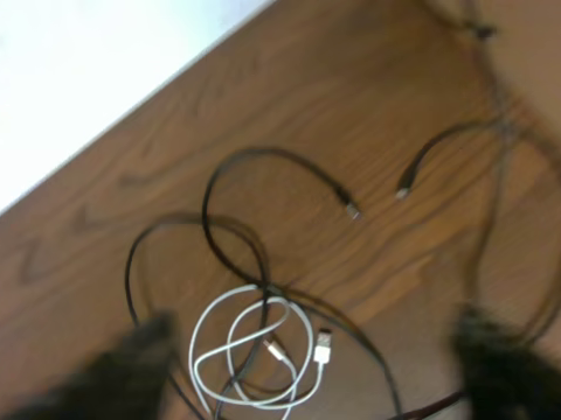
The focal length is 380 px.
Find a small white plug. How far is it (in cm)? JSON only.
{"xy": [321, 356], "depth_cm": 35.5}
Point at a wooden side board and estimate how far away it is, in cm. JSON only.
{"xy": [341, 77], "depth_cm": 40.4}
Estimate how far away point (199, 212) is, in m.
0.414
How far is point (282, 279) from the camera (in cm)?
38.0
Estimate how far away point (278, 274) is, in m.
0.382
